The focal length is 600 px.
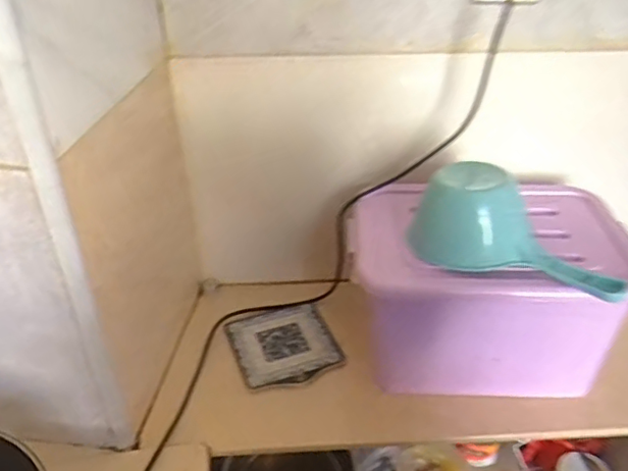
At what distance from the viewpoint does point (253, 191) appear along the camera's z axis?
3.311 ft

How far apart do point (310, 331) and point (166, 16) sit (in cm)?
49.4

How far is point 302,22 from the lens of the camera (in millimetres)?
811

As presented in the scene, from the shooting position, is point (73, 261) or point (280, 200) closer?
point (73, 261)

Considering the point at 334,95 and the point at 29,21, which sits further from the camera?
the point at 334,95

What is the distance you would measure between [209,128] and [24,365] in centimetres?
42.6

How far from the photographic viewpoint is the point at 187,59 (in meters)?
0.846

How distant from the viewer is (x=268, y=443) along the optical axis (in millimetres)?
756

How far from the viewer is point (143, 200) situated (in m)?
0.784

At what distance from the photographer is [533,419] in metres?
0.800

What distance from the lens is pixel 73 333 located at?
645 millimetres

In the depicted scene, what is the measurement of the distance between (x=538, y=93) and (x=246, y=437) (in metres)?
0.729

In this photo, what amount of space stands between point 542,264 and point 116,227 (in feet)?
1.655

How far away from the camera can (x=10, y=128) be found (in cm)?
51.6

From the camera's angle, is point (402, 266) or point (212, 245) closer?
point (402, 266)

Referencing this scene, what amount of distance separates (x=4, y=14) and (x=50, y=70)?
2.75 inches

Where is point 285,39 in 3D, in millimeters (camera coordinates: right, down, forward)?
(-39, -275, 836)

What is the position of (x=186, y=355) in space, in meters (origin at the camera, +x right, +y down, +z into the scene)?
(-0.190, 0.178, 0.893)

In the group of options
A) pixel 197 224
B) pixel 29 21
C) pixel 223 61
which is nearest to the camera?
pixel 29 21

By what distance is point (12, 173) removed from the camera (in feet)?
1.786

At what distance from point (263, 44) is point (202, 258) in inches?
14.83

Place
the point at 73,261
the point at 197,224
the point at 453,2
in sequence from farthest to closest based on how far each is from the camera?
1. the point at 197,224
2. the point at 453,2
3. the point at 73,261

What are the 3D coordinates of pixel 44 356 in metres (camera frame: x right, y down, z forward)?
(-0.298, 0.133, 0.671)
